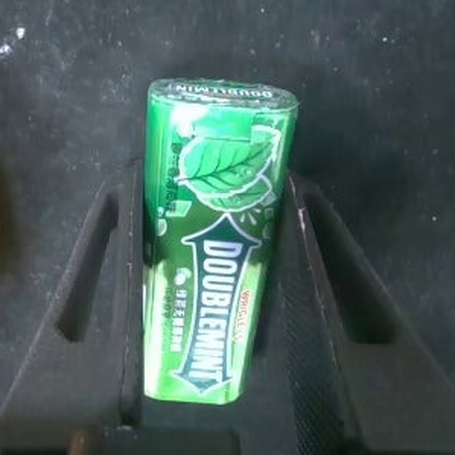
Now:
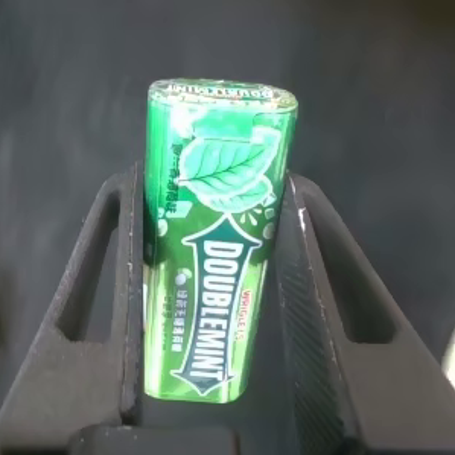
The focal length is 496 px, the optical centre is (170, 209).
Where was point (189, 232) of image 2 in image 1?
moved
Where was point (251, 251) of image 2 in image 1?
moved
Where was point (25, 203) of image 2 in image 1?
[98, 5]
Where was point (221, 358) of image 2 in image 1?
moved
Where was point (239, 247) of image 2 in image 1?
moved
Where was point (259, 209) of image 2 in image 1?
moved
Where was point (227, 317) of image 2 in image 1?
moved
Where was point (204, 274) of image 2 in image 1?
moved
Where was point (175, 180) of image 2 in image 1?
moved
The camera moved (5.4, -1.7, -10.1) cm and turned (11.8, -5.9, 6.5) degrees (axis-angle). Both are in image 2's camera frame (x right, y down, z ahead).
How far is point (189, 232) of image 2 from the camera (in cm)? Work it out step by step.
In image 1: it moved, so can't triangulate
Depth by eye ≈ 10.8 cm
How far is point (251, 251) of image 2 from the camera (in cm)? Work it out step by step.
In image 1: it moved, so can't triangulate
Depth by eye ≈ 11.1 cm
